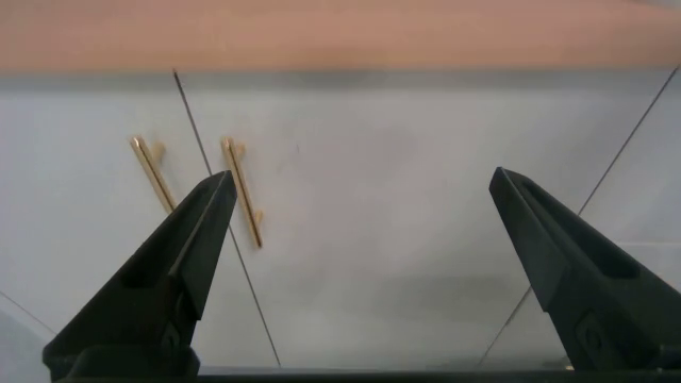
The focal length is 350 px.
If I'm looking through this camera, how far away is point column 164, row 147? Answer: The depth is 28.1 cm.
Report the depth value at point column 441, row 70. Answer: Looks like 23.2 cm.
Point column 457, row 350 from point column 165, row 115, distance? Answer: About 60.9 cm apart.
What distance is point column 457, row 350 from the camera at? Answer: Maybe 62.3 cm.
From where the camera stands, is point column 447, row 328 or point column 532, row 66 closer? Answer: Point column 532, row 66, I think.
